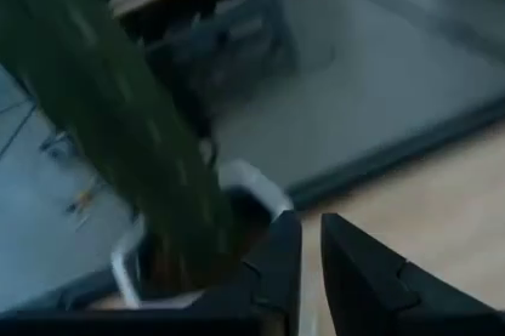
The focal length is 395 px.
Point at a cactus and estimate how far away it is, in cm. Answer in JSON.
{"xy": [87, 99], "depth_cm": 20.0}
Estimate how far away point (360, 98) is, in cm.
215.5
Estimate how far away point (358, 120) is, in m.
2.01
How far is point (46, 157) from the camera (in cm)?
298.4
